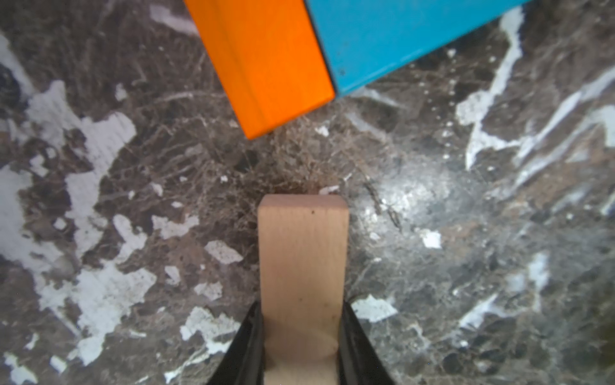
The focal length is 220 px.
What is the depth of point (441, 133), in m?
0.075
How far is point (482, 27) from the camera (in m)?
0.066
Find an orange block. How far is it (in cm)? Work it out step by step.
Location: (257, 35)
Opposite edges: (216, 70), (312, 27)
Size in the image = sqrt((312 - 216)^2 + (70 - 27)^2) = 105 px
Actual size: about 2.7 cm
Depth = focal length * actual size / size in the image = 220 * 2.7 / 105 = 5.7 cm
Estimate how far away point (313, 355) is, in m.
0.083
